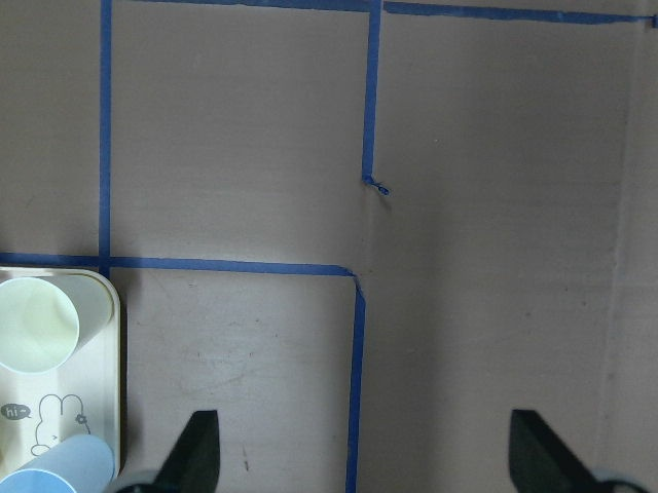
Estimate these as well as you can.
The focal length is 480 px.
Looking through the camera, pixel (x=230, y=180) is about 44cm away.
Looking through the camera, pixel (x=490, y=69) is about 43cm away.
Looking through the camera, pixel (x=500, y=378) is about 46cm away.
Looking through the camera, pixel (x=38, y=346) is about 41cm away.
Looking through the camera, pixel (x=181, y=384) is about 46cm away.
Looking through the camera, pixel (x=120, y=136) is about 44cm away.
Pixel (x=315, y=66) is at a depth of 43cm.
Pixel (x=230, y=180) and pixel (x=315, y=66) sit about 13cm from each other.
